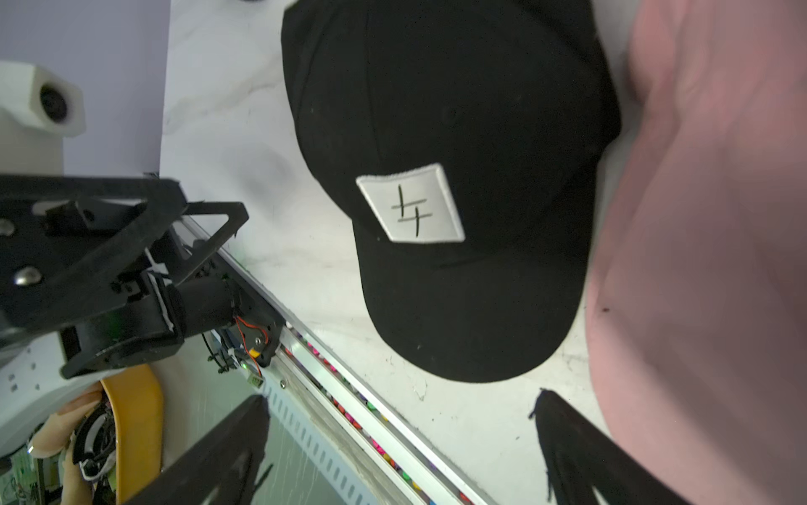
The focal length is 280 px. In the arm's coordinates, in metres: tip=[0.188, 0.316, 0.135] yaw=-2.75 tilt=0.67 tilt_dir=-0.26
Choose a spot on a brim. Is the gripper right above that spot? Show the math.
Brim: at (477, 320)
Where the gripper would land: (490, 315)
Offset right in the picture: about -0.009 m
Offset up in the picture: about -0.004 m
Picture right, in the arm's axes = (cos(yaw), sin(yaw)) = (cos(-2.75), sin(-2.75)) = (-0.924, -0.382)
Picture up, in the arm's axes = (-sin(yaw), cos(yaw)) = (0.382, -0.924)
Move = offset right * picture right + offset up * picture up = -0.009 * (-0.924, -0.382) + (-0.004) * (0.382, -0.924) = (0.007, 0.007) m
New position = tip + move = (0.188, 0.316) + (0.007, 0.007) = (0.195, 0.323) m
Distance to move = sqrt(0.007^2 + 0.007^2) = 0.010 m
Lined up (within 0.02 m)? 0.010 < 0.02, so yes
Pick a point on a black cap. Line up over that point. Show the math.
Black cap: at (438, 78)
Where the gripper would land: (490, 315)
Offset right in the picture: about -0.010 m
Offset up in the picture: about 0.121 m
Picture right, in the arm's axes = (cos(yaw), sin(yaw)) = (cos(-2.75), sin(-2.75)) = (-0.924, -0.382)
Picture up, in the arm's axes = (-sin(yaw), cos(yaw)) = (0.382, -0.924)
Move = offset right * picture right + offset up * picture up = -0.010 * (-0.924, -0.382) + 0.121 * (0.382, -0.924) = (0.055, -0.108) m
New position = tip + move = (0.188, 0.316) + (0.055, -0.108) = (0.243, 0.208) m
Distance to move = sqrt(0.055^2 + (-0.108)^2) = 0.121 m
Lined up already (within 0.02 m)? 0.121 >= 0.02, so no
